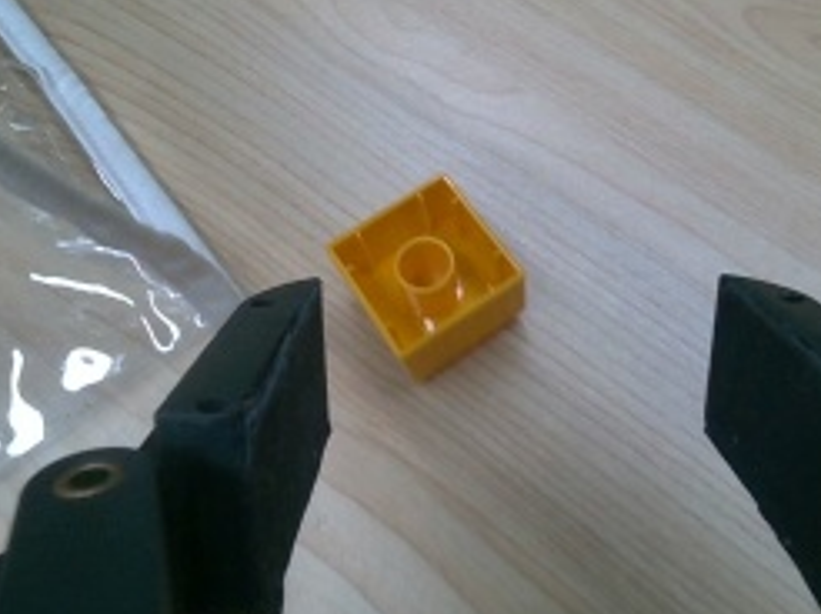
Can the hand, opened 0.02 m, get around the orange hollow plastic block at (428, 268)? no
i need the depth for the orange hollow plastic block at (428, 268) 16.1 cm
